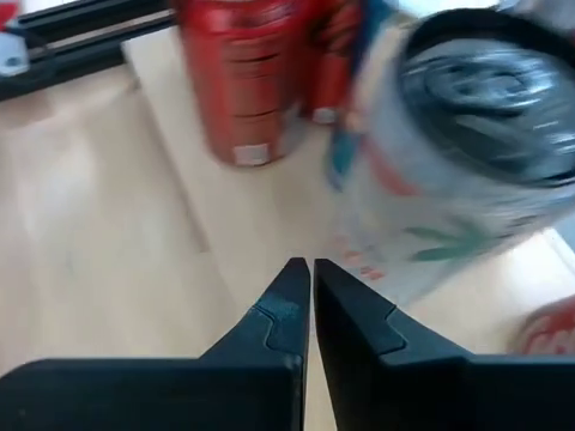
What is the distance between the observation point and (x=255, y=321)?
0.227 feet

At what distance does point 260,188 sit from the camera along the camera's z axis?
0.824 feet

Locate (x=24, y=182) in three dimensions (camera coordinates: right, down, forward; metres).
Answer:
(-0.205, -0.026, 0.296)

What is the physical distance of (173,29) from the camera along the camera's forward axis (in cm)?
31.1

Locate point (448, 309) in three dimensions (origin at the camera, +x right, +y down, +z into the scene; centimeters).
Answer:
(9.2, 5.4, 22.3)

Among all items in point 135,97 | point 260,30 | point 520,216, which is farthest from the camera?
point 135,97

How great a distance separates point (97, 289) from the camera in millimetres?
264

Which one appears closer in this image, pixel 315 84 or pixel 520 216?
pixel 520 216

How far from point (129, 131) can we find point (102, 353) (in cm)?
17.6

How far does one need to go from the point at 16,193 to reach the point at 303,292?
0.984ft

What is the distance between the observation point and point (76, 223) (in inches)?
11.18

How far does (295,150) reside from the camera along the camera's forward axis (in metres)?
0.264

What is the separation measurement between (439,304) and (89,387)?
220 mm

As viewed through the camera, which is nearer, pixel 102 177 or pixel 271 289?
pixel 271 289

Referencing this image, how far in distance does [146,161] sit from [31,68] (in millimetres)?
130

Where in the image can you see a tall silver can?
[476,157]

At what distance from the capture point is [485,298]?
8.91 inches

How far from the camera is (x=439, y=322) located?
22.0 cm
